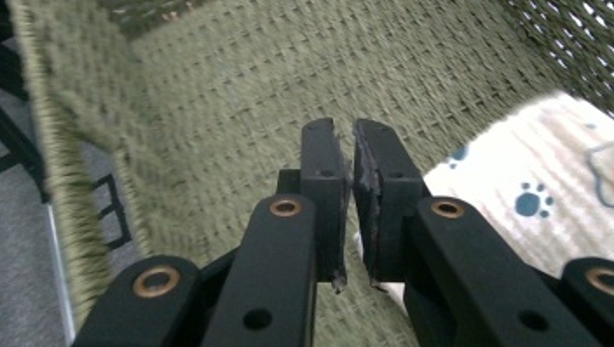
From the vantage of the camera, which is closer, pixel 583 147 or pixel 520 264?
pixel 520 264

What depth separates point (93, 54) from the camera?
8.72 inches

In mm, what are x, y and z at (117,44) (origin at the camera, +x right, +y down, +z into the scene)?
(-135, -92, 270)

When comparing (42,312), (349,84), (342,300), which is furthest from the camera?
(42,312)

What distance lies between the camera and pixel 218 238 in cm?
24.4

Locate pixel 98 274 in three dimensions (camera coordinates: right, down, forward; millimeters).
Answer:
(-73, 35, 135)

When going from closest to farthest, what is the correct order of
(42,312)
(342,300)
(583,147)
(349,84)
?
(583,147) → (342,300) → (349,84) → (42,312)

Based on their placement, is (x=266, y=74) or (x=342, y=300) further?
(x=266, y=74)

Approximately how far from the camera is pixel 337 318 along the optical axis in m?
0.22

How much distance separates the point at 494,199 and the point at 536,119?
0.05 metres

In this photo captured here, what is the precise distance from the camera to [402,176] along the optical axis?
0.273 ft

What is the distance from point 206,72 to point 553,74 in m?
0.23

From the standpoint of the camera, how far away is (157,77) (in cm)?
28.6

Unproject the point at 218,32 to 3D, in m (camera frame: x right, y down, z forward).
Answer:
(-0.067, -0.107, 0.286)

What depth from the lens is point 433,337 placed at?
0.226 ft

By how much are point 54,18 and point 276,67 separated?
131 mm

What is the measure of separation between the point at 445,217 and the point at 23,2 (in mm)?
213

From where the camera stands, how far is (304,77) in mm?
262

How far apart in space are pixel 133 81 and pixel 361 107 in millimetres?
162

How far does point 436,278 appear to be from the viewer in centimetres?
6.7

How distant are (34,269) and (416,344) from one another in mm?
1122

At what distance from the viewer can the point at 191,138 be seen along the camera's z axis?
26.7 cm
